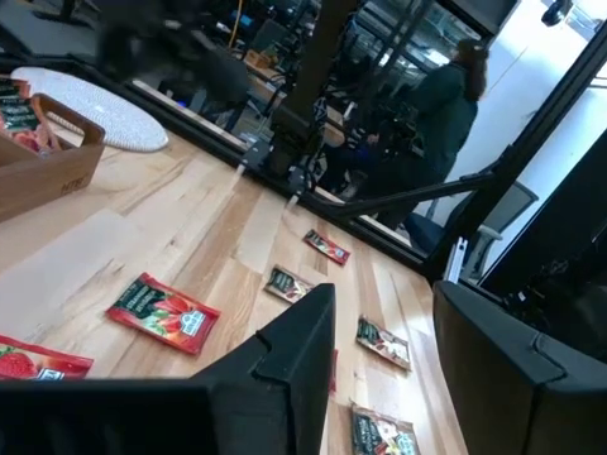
I need to center on the red sachet near 152,307. Shift left or right? -> left
I need to know whether the wooden tray near 3,181 is less than 20 centimetres from the hand's fingertips. -> no
Would the red sachet near 152,307 remain out ahead of the end effector after it moves 40 centimetres forward? -> no
